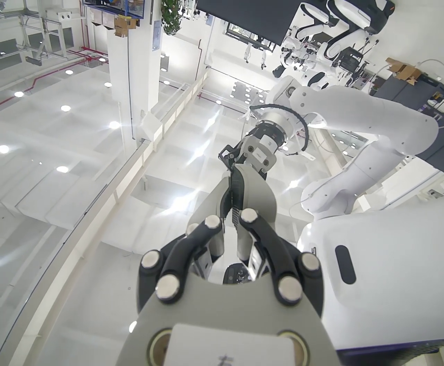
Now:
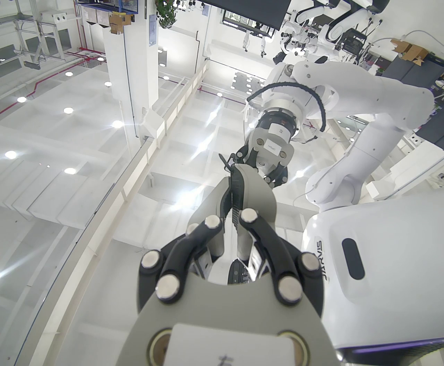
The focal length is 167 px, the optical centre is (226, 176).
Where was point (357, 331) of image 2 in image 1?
[348, 335]
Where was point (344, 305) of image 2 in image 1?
[336, 309]
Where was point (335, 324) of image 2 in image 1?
[327, 328]
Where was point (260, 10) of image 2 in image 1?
[263, 26]
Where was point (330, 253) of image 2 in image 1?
[324, 258]
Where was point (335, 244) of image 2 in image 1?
[328, 251]
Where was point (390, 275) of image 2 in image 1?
[379, 281]
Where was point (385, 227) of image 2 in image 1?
[375, 235]
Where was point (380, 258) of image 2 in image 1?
[370, 264]
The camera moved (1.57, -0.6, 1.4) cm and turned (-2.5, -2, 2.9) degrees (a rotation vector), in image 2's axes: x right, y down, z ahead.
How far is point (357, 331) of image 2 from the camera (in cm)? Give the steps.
Same point in image 1: (348, 335)
Lens distortion: too large to triangulate
Depth ≈ 24.0 cm
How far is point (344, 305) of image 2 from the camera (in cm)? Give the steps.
Same point in image 1: (336, 309)
Lens distortion: too large to triangulate
Depth ≈ 26.1 cm
